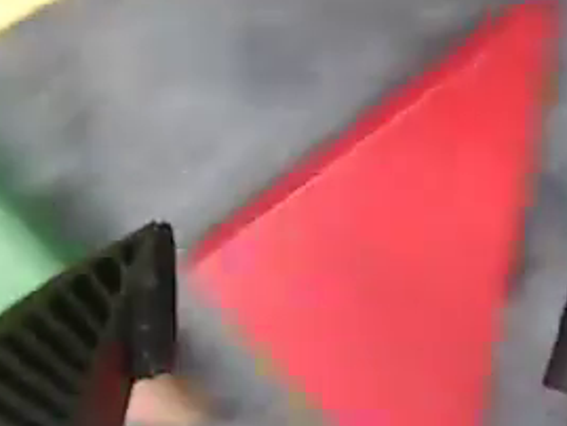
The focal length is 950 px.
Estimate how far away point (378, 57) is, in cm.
14.3
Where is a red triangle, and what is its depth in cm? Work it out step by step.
Pixel: (363, 273)
Edge pixels: (241, 211), (509, 268)
Apparent size = √((509 − 241)² + (268 − 211)²) = 274 px
Physical size ≈ 4.1 cm
Depth = focal length × physical size ÷ apparent size = 950 × 4.1 ÷ 274 = 14.2 cm
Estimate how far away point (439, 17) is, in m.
0.140
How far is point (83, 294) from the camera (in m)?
0.112
